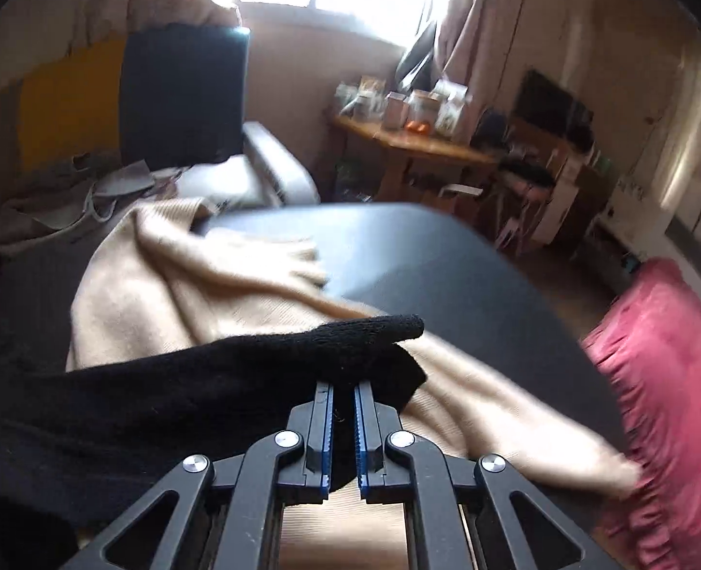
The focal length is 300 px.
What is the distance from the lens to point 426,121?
3.284ft

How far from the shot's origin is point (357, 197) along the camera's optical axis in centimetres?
115.7

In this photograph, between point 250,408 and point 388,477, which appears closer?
point 388,477

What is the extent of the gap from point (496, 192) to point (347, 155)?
2.485 ft

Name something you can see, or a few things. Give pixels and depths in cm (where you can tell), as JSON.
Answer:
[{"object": "cluttered wooden desk", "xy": [428, 146], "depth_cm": 88.3}, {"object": "beige sweater", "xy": [187, 277], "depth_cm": 23.5}, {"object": "pink ruffled cushion", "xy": [670, 373]}, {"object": "black sleeve", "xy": [245, 373], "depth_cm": 12.6}, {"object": "dark table", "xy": [428, 257], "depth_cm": 40.0}]

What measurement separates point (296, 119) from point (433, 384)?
117.6 centimetres

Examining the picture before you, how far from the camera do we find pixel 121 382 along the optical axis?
0.12 meters

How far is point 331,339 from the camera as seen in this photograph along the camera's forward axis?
0.12 meters

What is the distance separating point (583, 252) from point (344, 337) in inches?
96.93

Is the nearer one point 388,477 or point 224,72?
point 388,477

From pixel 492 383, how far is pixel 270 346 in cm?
20.0

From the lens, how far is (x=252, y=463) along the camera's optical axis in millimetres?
62

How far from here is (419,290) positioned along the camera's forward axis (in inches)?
13.48

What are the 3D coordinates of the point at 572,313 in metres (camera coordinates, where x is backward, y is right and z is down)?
(-1.328, 1.250, 0.136)

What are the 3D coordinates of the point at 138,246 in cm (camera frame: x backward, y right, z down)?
(-25.6, -22.4, -4.5)

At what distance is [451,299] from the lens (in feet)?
1.12

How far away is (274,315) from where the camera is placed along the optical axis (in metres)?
0.22

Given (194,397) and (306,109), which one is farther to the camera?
(306,109)
